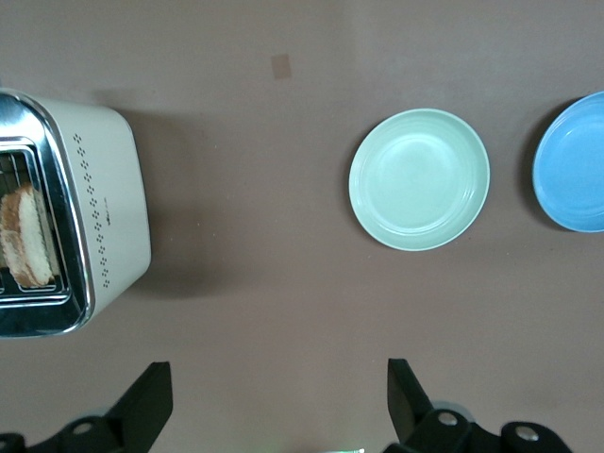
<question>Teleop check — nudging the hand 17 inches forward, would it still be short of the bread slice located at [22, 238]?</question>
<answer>no</answer>
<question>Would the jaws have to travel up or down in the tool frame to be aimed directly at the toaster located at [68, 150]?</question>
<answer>up</answer>
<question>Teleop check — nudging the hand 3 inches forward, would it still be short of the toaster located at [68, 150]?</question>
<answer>yes</answer>
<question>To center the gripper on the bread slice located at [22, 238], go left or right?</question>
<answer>left</answer>
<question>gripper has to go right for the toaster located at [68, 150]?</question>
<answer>no</answer>
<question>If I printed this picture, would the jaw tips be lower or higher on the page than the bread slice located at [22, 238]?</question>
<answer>lower</answer>
